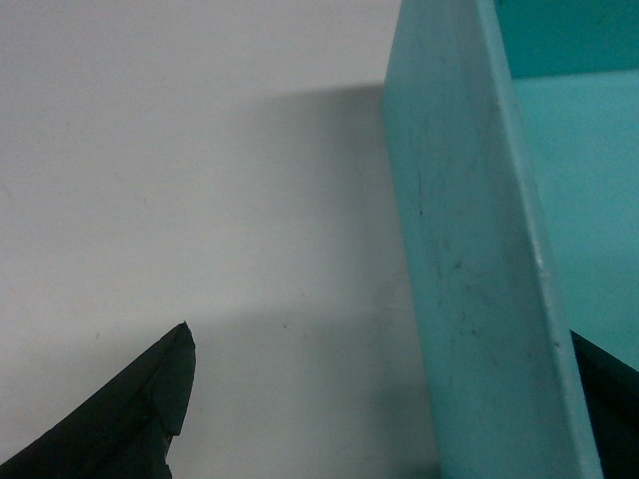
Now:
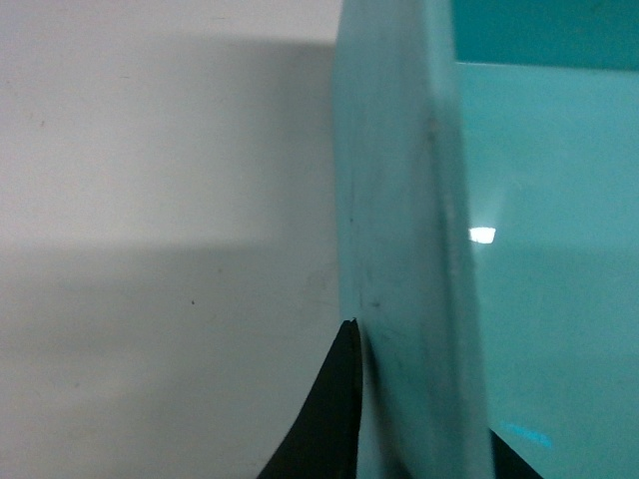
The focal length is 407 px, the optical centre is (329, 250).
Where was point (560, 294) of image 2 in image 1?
[600, 274]
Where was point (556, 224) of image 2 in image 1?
[581, 213]
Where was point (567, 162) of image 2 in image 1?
[577, 158]
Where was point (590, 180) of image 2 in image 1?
[603, 169]
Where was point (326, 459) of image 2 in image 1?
on the gripper
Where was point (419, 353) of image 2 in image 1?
on the gripper
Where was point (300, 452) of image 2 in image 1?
on the gripper
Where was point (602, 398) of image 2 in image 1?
out of view
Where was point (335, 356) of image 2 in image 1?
on the gripper
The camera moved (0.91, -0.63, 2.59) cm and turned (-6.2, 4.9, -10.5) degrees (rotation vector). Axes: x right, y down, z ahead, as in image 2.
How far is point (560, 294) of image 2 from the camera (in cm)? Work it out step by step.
Same point in image 1: (600, 274)
Lens distortion: small
Corrected for the turn = (600, 274) rotated by (6.2, -4.9, 10.5) degrees = (547, 273)
Parallax in y = 273 - 294 = -21 px
Pixels from centre = 273 - 250 = 23 px
Depth = (focal length * move down - pixels from centre * move ahead) / parallax = (407 * (-0.63) - 23 * 2.59) / (-21) = (-256.41 - 59.57) / (-21) = -315.98 / (-21) = 15.0 cm
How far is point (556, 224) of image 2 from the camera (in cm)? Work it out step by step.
Same point in image 1: (581, 213)
Lens distortion: small
Corrected for the turn = (581, 213) rotated by (6.2, -4.9, 10.5) degrees = (544, 213)
Parallax in x = 544 - 556 = -12 px
Pixels from centre = 544 - 329 = 215 px
Depth = (focal length * move right - pixels from centre * move ahead) / parallax = (407 * 0.91 - 215 * 2.59) / (-12) = (370.37 - 556.85) / (-12) = -186.48 / (-12) = 15.5 cm
